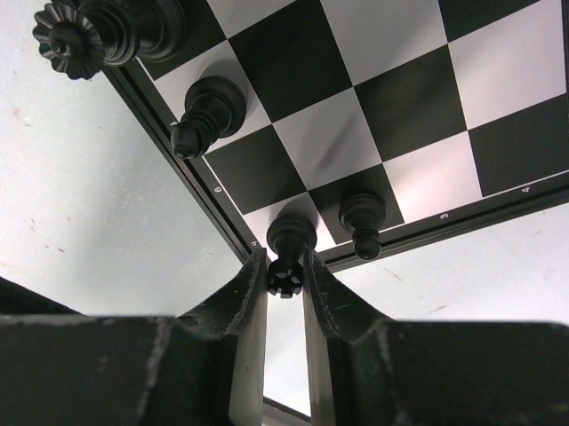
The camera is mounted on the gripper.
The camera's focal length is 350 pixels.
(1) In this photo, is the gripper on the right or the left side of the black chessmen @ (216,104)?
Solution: right
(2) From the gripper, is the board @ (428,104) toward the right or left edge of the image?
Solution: right
